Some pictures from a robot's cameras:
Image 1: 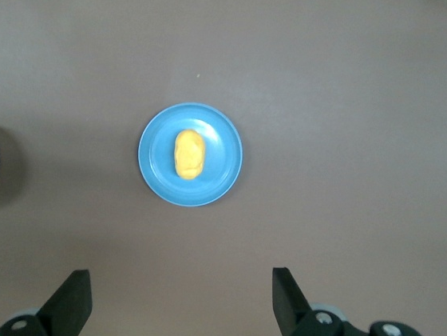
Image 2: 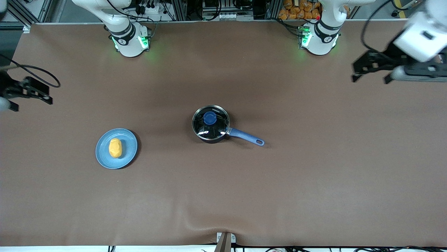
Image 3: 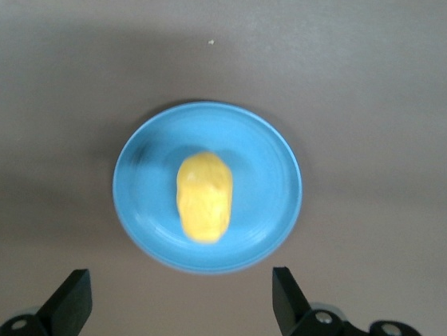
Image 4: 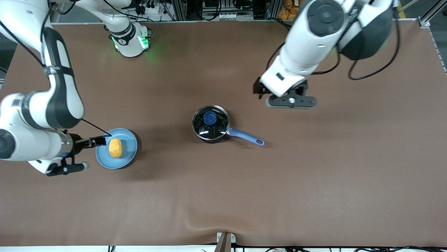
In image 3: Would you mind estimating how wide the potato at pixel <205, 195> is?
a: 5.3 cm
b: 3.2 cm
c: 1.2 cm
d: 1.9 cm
a: 5.3 cm
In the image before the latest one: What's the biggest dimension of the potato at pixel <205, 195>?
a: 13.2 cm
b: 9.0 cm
b: 9.0 cm
